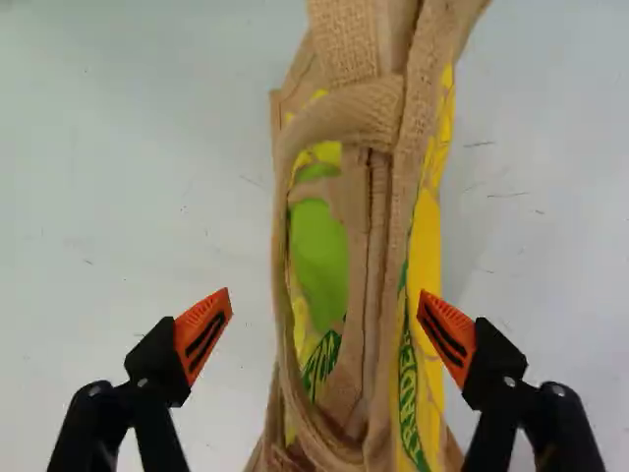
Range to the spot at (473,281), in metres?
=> 0.378
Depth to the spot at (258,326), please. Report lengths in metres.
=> 0.412
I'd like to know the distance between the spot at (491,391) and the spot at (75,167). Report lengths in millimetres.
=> 575
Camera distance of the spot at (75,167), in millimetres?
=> 368
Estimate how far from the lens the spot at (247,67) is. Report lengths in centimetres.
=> 33.0
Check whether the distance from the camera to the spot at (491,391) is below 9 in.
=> yes
